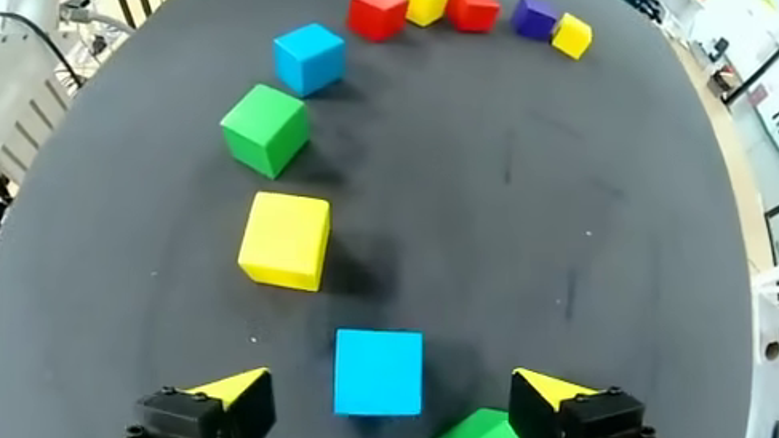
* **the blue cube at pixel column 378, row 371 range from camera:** 11.1 centimeters
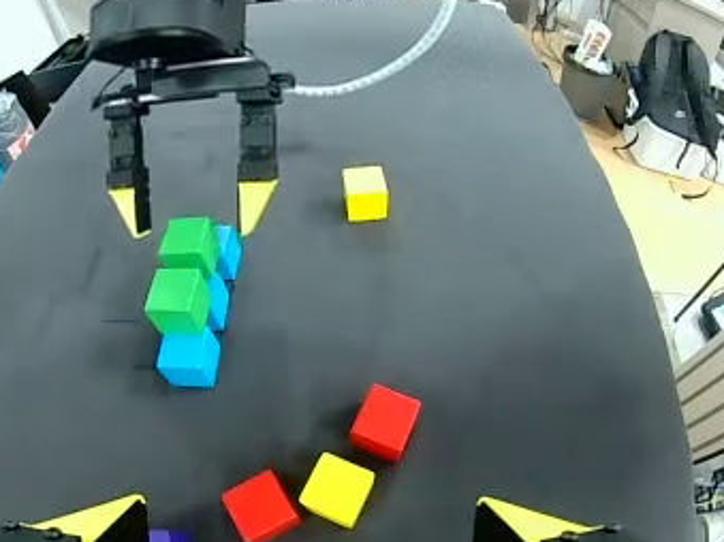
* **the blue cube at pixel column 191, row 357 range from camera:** 26.5 centimeters
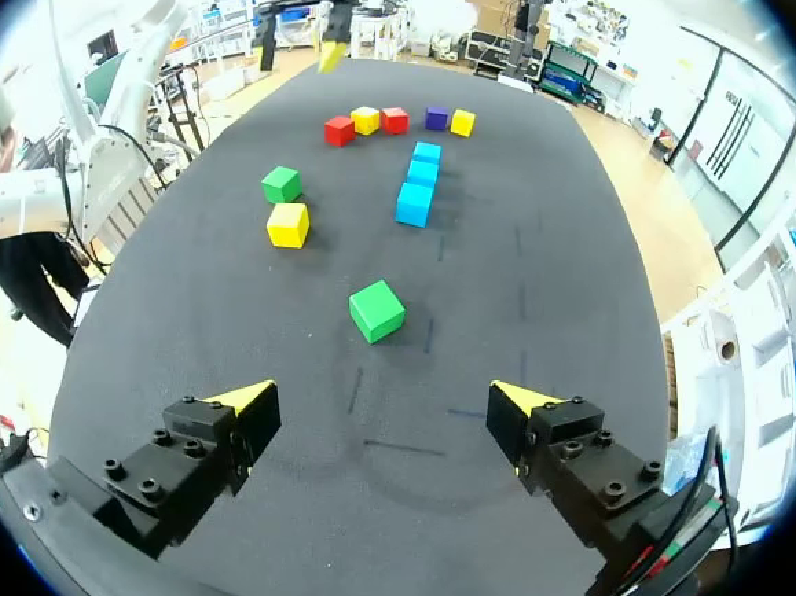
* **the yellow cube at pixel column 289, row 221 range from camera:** 24.1 centimeters
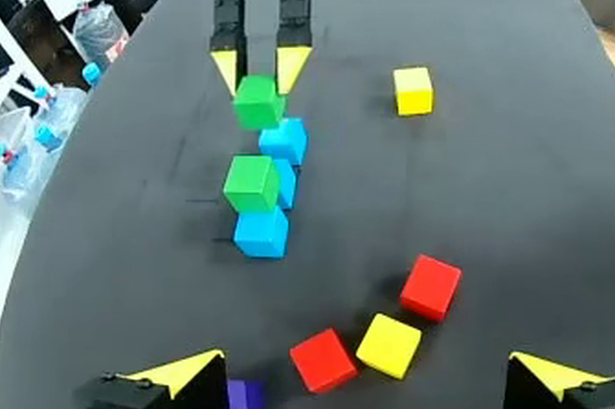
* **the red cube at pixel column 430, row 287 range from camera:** 23.6 centimeters
